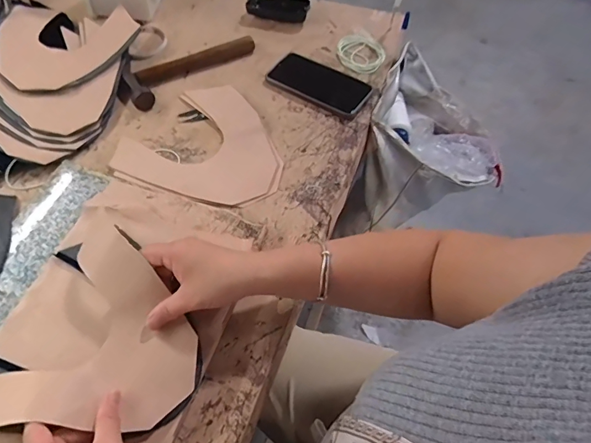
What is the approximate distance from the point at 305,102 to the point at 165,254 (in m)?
0.345

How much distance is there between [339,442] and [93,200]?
38.8cm

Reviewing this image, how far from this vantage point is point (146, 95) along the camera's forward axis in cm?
59.8

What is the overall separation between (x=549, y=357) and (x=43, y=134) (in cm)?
59.9

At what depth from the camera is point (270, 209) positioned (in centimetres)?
53.2

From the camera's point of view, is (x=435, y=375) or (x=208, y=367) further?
(x=208, y=367)

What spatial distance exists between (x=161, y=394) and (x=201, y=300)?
94 mm

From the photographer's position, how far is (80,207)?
498mm

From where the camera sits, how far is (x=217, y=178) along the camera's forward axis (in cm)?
55.2

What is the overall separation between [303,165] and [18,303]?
38.0 centimetres

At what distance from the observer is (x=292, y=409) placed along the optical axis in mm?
562

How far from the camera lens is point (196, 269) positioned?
383 millimetres

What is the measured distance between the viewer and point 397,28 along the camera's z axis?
2.360ft

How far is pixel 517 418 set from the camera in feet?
0.786

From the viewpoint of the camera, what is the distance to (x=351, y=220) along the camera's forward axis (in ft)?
2.596

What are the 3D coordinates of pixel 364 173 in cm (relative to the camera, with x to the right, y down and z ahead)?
(10.9, -8.1, 70.3)

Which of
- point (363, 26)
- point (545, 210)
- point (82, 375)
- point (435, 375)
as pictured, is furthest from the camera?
point (545, 210)

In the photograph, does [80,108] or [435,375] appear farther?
[80,108]

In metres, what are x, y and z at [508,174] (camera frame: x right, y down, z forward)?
(0.670, -0.155, 1.433)

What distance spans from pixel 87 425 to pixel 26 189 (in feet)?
1.129

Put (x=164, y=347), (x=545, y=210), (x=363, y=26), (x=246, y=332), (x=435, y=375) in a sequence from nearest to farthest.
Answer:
(x=435, y=375) → (x=164, y=347) → (x=246, y=332) → (x=363, y=26) → (x=545, y=210)

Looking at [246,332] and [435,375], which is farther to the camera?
[246,332]

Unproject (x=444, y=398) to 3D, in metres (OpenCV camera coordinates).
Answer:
(0.088, 0.107, 0.275)
